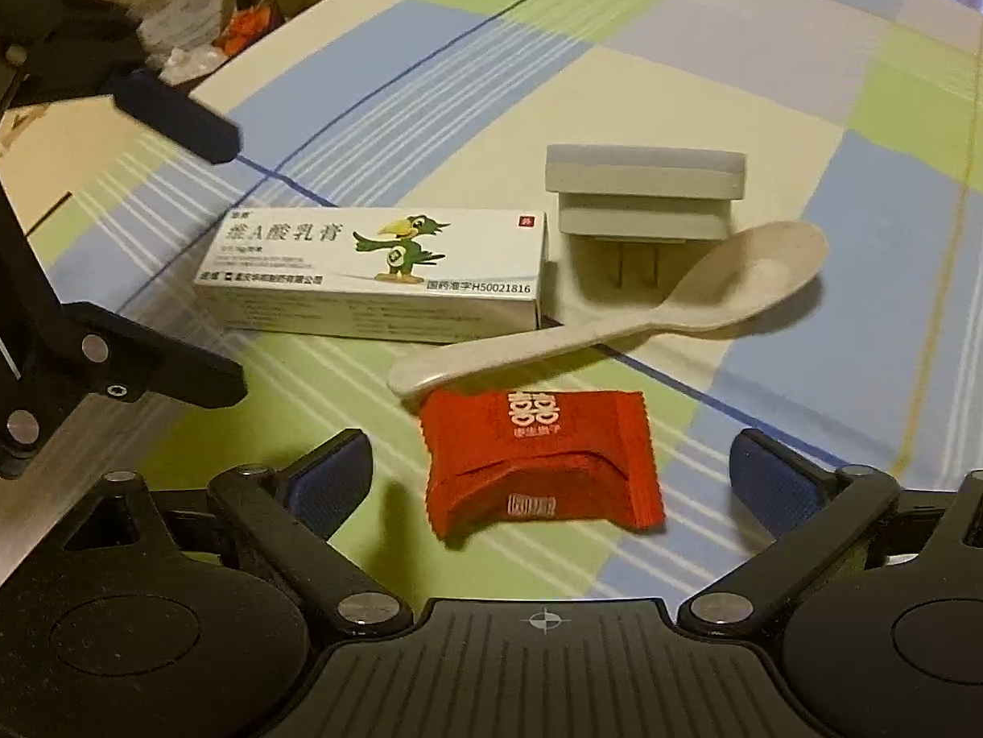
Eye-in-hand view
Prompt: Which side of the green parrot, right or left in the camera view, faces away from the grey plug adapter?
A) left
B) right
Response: A)

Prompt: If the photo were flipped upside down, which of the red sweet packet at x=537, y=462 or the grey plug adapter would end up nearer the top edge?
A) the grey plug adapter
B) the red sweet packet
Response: B)

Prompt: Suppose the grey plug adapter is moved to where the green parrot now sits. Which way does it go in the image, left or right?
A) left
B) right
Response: A)

